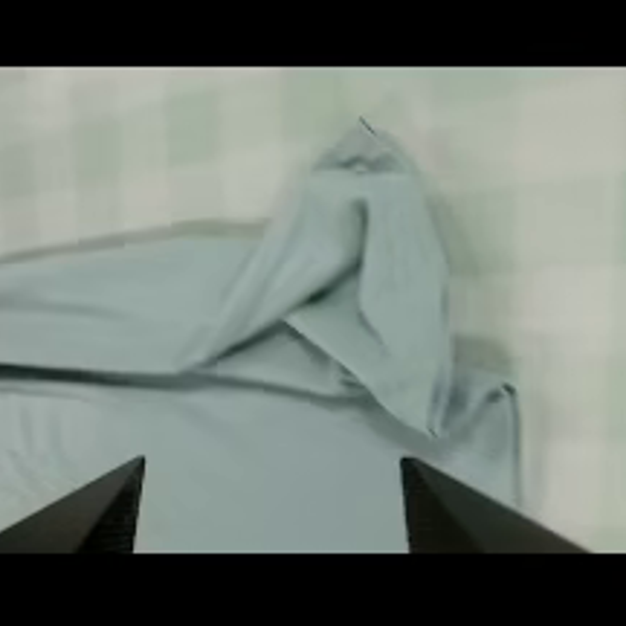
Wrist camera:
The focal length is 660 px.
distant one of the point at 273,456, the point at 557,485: The point at 273,456
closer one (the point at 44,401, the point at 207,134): The point at 207,134
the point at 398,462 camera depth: 13.3 inches
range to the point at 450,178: 12.6 inches
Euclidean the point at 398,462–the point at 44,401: 10.1 inches
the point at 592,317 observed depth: 11.7 inches
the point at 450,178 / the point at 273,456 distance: 6.9 inches
